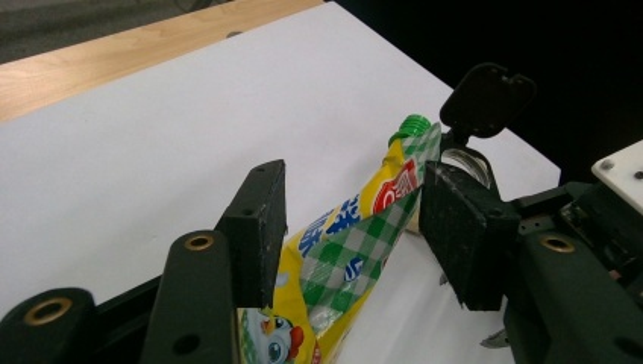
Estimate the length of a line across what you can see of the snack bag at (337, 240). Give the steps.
True size ≈ 4.4 cm
Edge pixels: (309, 225), (382, 265)
Size in the image = √((382 - 309)² + (265 - 225)²) = 83 px
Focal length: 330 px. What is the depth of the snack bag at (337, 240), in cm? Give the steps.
Distance from the camera = focal length · true size / size in the image = 330 · 4.4 / 83 = 17.5 cm
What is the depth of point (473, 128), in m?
0.345
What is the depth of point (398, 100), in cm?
50.0
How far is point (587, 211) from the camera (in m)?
0.210
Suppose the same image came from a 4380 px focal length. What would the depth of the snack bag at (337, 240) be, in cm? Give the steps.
Distance from the camera = focal length · true size / size in the image = 4380 · 4.4 / 83 = 232.2 cm
